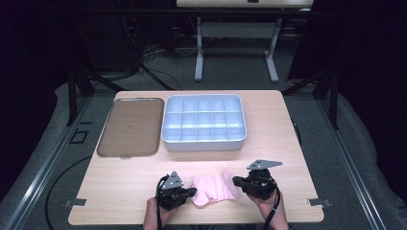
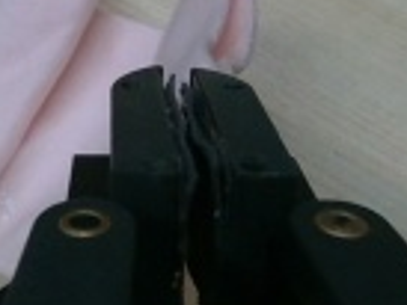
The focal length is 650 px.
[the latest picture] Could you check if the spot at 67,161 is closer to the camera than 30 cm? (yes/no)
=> Yes.
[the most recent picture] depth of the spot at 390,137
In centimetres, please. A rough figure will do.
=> 17 cm.
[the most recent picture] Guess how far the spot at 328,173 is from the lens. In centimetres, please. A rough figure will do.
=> 17 cm.
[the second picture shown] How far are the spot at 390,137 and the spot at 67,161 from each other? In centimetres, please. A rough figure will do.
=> 8 cm.
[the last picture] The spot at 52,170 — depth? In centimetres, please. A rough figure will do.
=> 17 cm.
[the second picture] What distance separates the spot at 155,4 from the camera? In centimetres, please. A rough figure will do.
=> 19 cm.
